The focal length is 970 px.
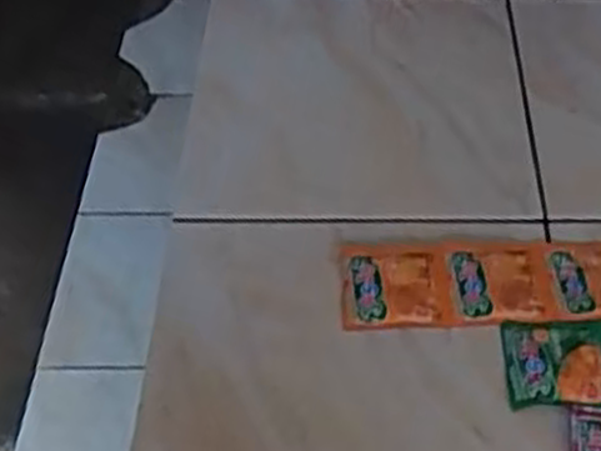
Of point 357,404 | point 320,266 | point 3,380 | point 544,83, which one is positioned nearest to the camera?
point 357,404

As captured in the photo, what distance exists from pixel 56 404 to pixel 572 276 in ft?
2.933

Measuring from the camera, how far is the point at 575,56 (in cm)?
88.8

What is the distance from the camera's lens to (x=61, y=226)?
5.514 ft

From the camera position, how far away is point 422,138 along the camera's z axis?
815 millimetres

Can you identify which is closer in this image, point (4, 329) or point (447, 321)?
point (447, 321)

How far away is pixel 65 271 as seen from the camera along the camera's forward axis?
1.571 m

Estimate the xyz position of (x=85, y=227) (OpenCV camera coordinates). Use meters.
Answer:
(-0.338, 0.002, 1.598)

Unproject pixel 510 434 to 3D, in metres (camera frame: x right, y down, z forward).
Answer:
(0.140, 0.140, 0.645)

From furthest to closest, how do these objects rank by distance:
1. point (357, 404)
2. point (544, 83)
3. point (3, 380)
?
1. point (3, 380)
2. point (544, 83)
3. point (357, 404)

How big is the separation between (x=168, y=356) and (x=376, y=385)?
5.77 inches

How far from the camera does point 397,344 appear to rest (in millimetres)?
688

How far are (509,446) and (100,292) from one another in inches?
38.08

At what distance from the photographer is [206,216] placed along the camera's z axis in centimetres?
78.3

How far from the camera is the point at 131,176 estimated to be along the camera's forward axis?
1599 mm

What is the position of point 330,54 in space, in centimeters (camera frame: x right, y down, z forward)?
(2.7, -15.5, 87.4)

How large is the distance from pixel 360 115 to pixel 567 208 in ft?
0.658

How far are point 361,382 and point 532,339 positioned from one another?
0.415ft

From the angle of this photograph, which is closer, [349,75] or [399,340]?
[399,340]

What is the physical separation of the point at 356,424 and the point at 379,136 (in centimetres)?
27.5

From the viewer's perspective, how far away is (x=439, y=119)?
82.3cm

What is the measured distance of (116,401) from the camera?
1.383 m

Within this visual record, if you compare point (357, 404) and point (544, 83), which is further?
point (544, 83)
